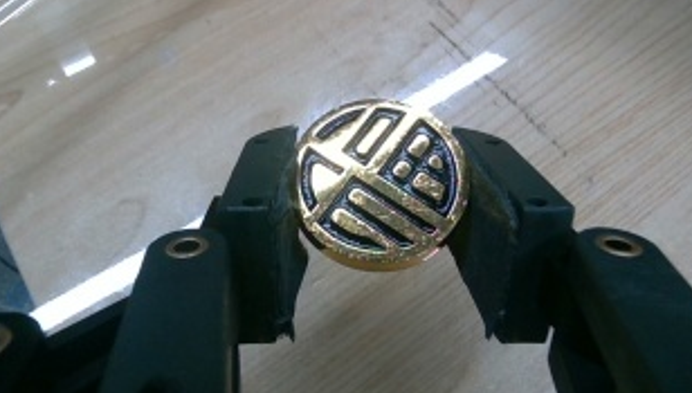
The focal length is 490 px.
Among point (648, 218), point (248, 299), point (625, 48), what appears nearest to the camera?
point (248, 299)

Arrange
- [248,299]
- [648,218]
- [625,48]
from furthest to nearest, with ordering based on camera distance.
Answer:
[625,48], [648,218], [248,299]

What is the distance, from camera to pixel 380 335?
0.133m

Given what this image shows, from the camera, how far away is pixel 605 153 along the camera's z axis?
148mm

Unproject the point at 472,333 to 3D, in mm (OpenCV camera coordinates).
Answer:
(34, 37, 132)

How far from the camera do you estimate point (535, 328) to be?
0.275 ft

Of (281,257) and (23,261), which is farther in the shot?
(23,261)

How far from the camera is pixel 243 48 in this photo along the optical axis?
169 millimetres

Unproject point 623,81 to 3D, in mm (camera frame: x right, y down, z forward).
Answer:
(90, -37, 157)

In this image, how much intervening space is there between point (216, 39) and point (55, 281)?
0.095 meters

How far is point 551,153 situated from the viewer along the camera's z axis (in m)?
0.149

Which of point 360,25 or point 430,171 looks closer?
point 430,171

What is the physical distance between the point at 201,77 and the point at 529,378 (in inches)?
5.36

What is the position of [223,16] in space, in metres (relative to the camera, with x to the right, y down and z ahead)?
(-0.045, -0.065, 0.174)

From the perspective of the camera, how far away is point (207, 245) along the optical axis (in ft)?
0.243

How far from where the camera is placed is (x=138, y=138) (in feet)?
0.518

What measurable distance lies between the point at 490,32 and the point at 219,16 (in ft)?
0.317

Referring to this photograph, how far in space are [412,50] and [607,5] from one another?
71mm

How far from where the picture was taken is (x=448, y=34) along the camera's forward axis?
167 mm

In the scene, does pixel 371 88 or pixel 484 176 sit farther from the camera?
pixel 371 88

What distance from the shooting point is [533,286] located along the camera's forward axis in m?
0.080

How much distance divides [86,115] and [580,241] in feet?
0.509

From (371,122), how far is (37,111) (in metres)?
0.129
